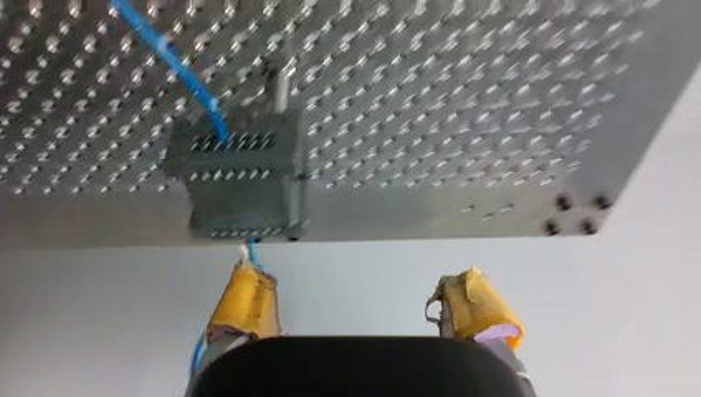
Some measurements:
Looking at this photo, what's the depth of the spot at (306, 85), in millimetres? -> 300
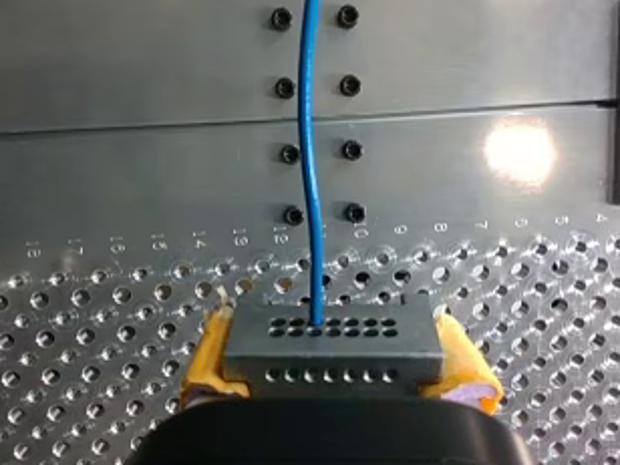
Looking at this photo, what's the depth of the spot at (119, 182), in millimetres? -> 294
